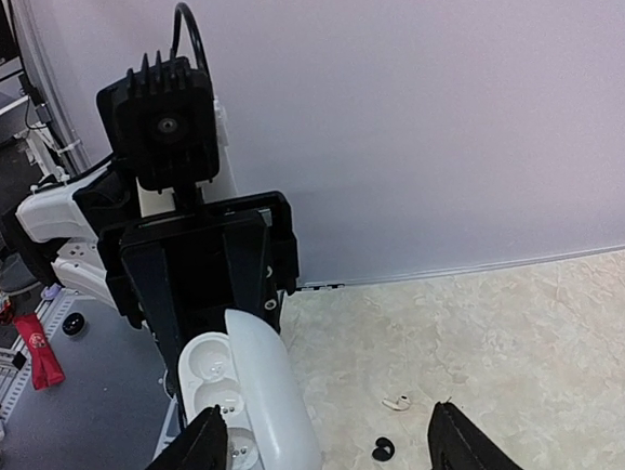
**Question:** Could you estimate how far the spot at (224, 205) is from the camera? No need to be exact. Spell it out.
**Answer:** Eighteen centimetres.

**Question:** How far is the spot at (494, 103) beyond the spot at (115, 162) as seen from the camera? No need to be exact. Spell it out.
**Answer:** Eighteen centimetres.

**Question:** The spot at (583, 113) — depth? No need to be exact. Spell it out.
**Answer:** Forty-one centimetres.

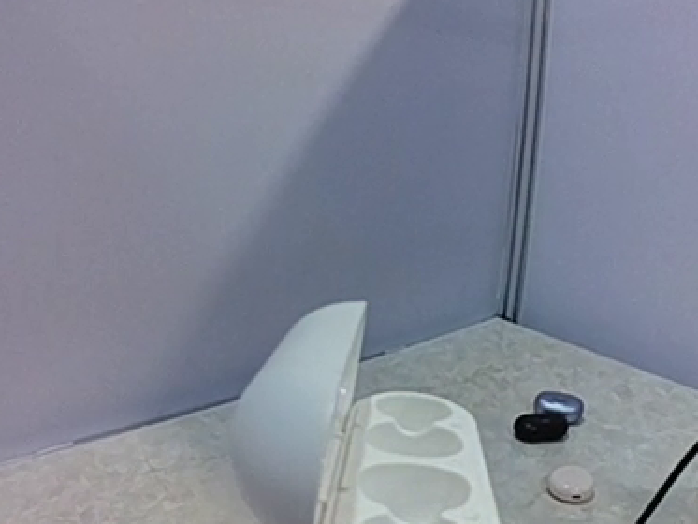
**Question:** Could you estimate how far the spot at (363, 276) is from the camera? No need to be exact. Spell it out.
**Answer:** Ninety centimetres.

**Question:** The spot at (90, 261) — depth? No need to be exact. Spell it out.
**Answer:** Sixty-four centimetres.

